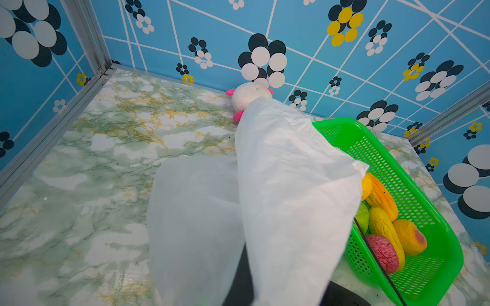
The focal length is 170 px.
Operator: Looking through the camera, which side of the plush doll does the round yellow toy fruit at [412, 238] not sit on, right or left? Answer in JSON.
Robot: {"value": "left"}
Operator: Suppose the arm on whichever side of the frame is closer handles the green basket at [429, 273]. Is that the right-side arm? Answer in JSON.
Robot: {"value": "yes"}
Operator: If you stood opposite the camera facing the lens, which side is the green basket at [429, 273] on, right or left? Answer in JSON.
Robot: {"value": "left"}
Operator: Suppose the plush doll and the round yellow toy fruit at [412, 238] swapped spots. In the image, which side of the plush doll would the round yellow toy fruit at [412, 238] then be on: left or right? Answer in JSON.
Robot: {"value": "left"}
